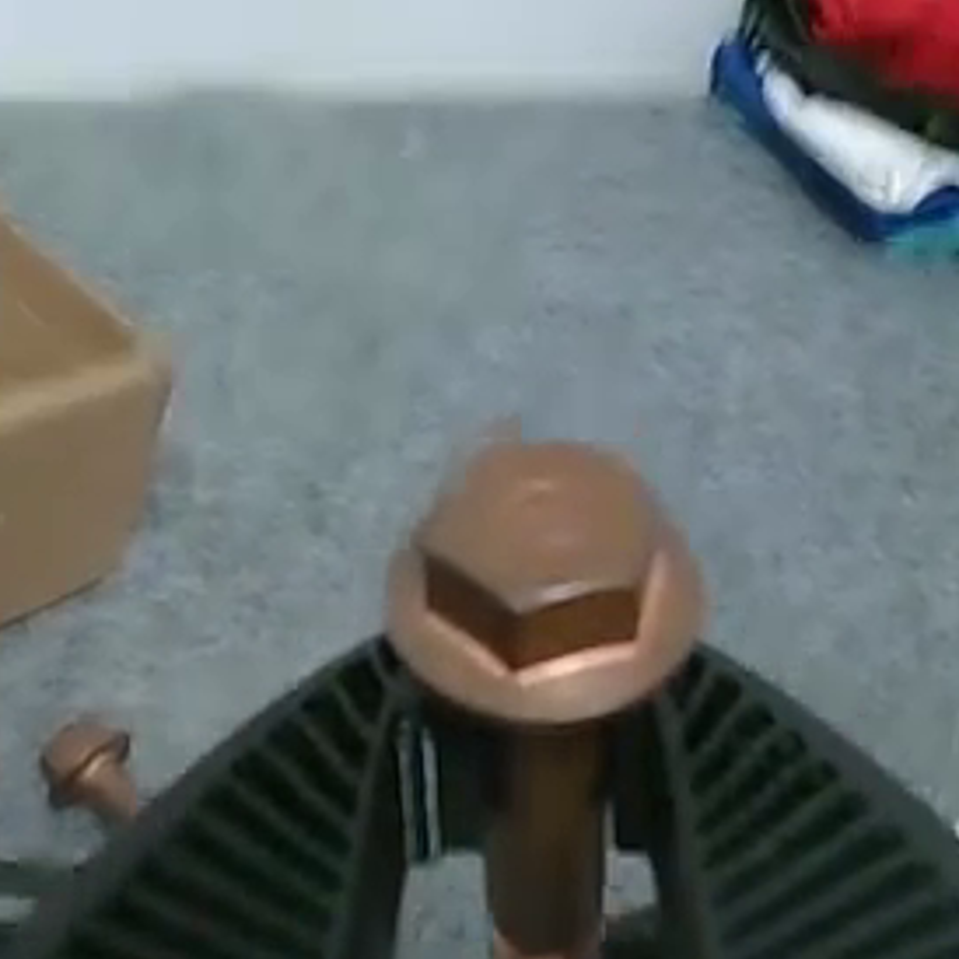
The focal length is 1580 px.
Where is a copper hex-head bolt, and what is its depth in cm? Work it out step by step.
Pixel: (85, 757)
Edge pixels: (79, 720), (96, 813)
Apparent span = √((96 - 79)² + (813 - 720)²) = 95 px
Physical span ≈ 2.0 cm
Depth = focal length · physical span / apparent span = 1580 · 2.0 / 95 = 33.3 cm
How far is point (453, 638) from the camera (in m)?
0.11
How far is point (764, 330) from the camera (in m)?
0.61
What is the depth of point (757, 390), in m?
0.57
